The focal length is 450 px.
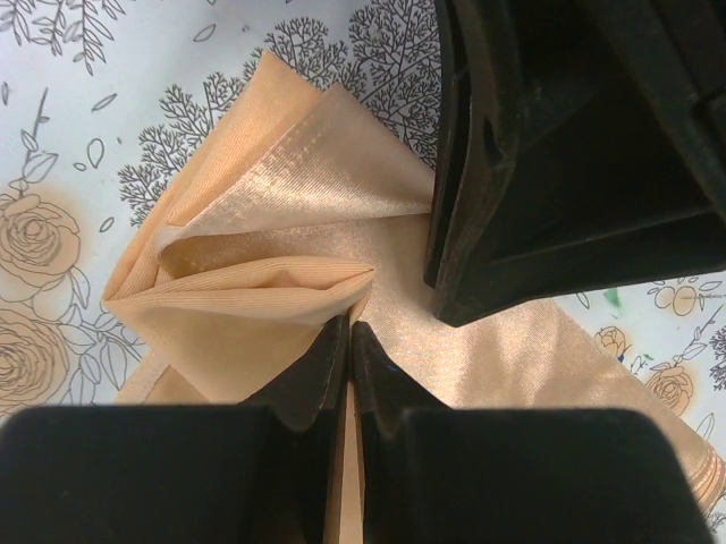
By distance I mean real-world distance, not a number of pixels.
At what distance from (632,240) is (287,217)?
0.290ft

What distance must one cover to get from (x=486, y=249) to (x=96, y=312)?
123mm

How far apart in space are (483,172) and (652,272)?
0.177ft

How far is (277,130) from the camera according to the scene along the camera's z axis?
0.12 metres

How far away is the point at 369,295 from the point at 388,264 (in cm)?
1.3

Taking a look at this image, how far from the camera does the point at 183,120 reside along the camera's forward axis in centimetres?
13.8

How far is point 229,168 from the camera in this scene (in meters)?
0.12

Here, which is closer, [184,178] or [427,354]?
[184,178]

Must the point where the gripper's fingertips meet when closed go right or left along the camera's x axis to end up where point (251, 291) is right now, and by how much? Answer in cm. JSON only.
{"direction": "left", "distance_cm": 2.6}

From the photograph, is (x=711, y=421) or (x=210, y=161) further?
(x=711, y=421)

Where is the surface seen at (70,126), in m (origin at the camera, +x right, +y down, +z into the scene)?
(-0.085, -0.045, 0.133)

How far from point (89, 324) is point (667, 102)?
0.16m

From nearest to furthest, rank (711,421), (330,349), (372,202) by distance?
(330,349), (372,202), (711,421)

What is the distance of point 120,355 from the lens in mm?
148

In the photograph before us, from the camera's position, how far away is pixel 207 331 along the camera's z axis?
12.5 cm

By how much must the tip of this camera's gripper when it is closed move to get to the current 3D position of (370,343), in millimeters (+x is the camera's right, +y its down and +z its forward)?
(6, 0, -33)

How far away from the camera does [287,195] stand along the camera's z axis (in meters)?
0.12

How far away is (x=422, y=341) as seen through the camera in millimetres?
162

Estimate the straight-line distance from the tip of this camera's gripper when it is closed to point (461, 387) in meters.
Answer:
0.05

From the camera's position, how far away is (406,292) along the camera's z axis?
0.16 metres

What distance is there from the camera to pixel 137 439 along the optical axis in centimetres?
3.2

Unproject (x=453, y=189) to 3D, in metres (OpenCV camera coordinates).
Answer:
(0.027, -0.023, 0.119)

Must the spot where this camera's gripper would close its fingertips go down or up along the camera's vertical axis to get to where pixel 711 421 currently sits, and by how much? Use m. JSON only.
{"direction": "down", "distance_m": 0.048}

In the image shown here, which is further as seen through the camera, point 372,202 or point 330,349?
point 372,202

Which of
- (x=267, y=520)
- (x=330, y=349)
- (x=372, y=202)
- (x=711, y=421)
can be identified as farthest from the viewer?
(x=711, y=421)

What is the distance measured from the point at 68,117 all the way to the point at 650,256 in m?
0.16

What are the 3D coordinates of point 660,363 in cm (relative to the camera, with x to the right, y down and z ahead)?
(13.1, 3.7, 18.8)
